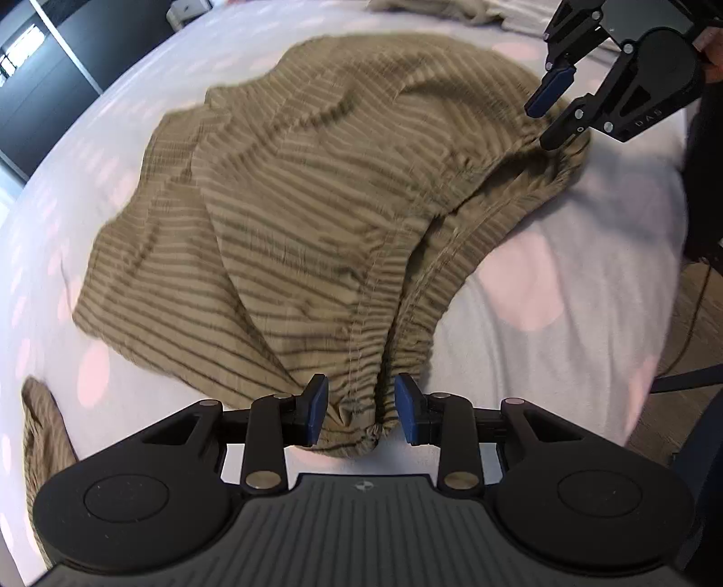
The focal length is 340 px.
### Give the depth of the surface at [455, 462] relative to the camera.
6.7 cm

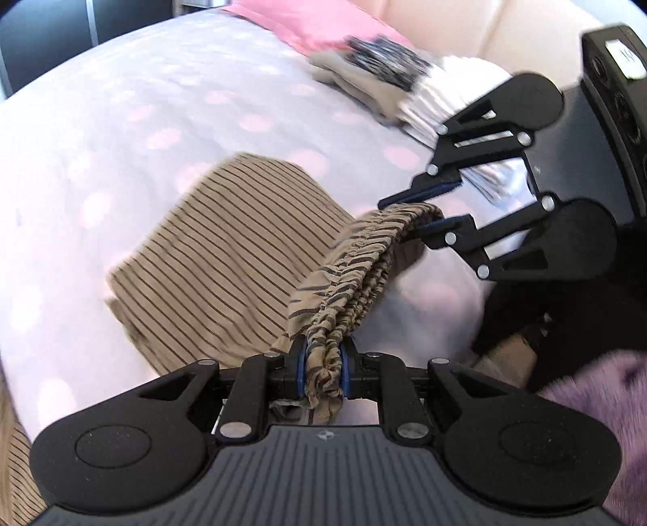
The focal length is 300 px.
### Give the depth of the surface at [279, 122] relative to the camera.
51.7 cm

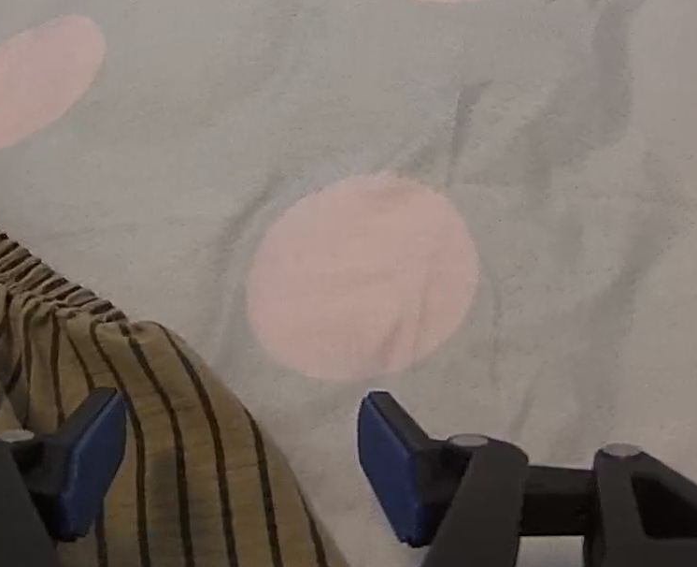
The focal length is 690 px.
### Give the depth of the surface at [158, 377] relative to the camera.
16.3 cm

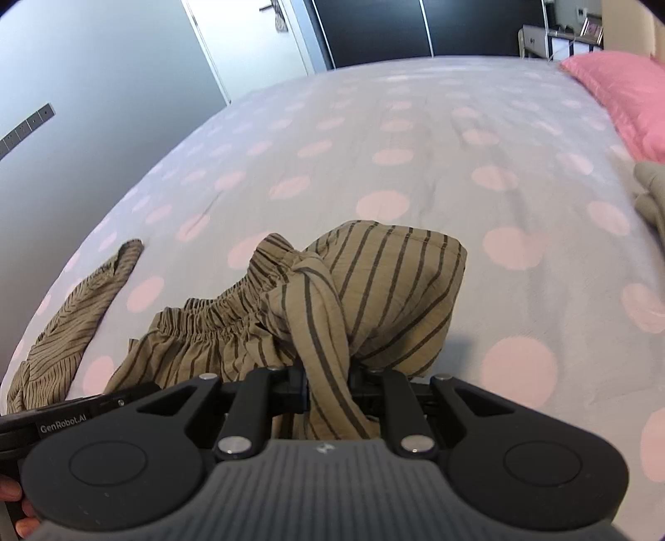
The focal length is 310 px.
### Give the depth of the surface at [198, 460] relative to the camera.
4.9 cm

